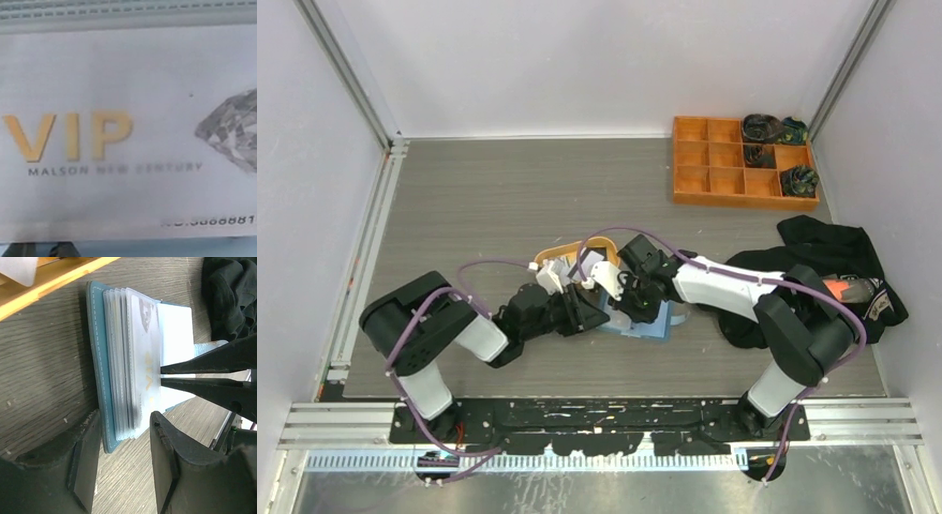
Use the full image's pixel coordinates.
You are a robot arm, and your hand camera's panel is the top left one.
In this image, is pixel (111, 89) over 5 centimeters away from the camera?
yep
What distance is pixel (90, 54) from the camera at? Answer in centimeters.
11.0 centimeters
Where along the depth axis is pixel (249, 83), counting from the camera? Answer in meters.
0.116 meters
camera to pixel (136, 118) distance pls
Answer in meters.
0.117 meters
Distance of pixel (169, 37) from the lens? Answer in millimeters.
110 millimeters
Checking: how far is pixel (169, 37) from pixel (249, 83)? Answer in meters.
0.019 meters
